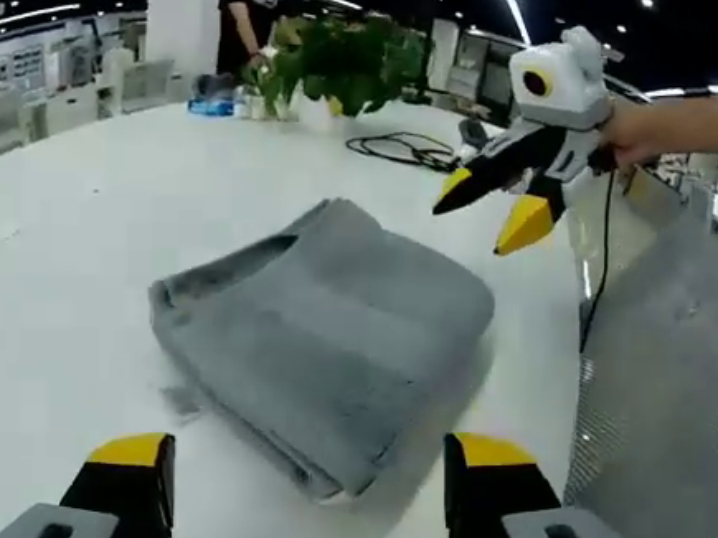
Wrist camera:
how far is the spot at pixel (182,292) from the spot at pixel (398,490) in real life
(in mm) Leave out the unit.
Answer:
169
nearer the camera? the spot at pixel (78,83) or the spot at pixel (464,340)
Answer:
spot at pixel (464,340)
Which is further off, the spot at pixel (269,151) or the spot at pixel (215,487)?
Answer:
spot at pixel (269,151)
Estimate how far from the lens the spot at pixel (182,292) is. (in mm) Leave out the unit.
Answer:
193
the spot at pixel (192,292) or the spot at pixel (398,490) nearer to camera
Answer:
spot at pixel (398,490)
